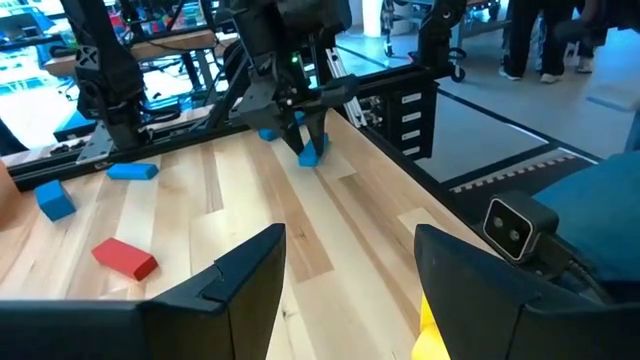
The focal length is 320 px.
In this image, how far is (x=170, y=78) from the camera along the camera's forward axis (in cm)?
269.1

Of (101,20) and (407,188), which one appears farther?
(101,20)

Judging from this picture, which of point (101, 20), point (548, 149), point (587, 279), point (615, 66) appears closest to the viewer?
point (587, 279)

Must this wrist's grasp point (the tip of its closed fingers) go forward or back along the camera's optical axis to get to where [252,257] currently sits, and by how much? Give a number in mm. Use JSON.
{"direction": "back", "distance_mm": 32}

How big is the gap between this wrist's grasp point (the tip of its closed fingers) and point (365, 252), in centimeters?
21.4

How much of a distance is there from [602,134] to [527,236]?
209.6cm

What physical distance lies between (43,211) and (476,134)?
2.05 metres

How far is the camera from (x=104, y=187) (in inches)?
19.08

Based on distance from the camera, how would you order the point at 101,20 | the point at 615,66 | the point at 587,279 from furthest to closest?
the point at 615,66 → the point at 101,20 → the point at 587,279

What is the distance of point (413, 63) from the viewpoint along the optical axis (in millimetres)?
671

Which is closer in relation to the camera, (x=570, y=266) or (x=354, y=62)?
(x=570, y=266)

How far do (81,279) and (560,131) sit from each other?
2.27m

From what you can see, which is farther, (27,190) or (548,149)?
(548,149)

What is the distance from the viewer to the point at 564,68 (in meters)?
2.60

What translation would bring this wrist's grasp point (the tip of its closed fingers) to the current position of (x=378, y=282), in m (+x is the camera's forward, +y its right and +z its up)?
(0.175, 0.039, -0.068)

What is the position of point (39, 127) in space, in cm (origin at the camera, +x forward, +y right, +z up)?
(247.5, -219.0, 43.0)

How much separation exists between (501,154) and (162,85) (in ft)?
8.35

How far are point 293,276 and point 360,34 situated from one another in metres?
4.35

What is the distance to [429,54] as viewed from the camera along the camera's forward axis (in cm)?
63.7

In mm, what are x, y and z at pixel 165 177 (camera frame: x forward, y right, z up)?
(484, -236, 8)

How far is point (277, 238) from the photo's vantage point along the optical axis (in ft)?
0.30

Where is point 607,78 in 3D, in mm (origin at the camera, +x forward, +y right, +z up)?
(2348, 2083, 766)

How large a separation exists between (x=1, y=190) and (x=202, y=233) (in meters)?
0.33

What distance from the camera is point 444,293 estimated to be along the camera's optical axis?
86 millimetres

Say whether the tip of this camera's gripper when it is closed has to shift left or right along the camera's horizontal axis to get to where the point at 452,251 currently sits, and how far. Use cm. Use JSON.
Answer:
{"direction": "right", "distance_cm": 2.3}

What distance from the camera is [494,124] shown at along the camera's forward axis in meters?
2.03

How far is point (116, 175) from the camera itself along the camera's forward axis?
49.4 cm
